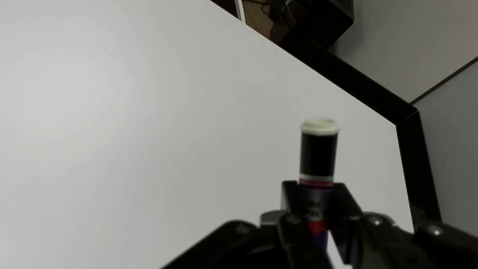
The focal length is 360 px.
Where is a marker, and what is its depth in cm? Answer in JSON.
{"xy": [320, 128], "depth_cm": 15.3}
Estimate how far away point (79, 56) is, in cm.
41.8
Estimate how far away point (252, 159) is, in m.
0.497
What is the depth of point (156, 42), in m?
0.504
